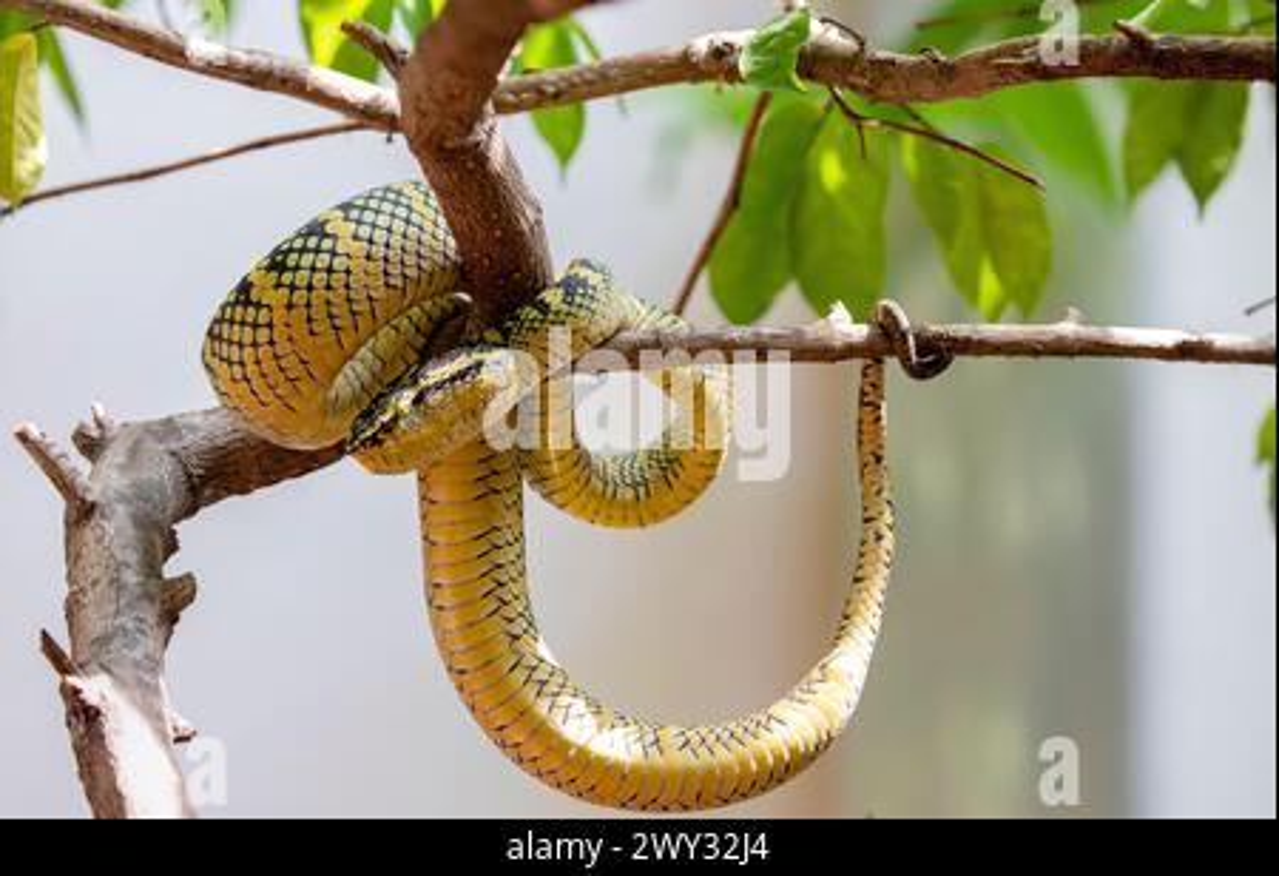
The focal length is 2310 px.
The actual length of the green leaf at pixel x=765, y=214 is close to 90 millimeters.
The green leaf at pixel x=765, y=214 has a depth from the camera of 891 millimeters.
